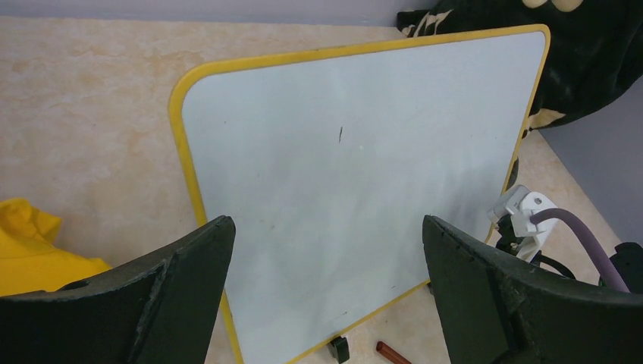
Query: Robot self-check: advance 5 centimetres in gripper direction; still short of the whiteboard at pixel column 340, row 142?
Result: yes
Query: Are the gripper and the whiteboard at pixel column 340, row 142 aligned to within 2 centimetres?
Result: no
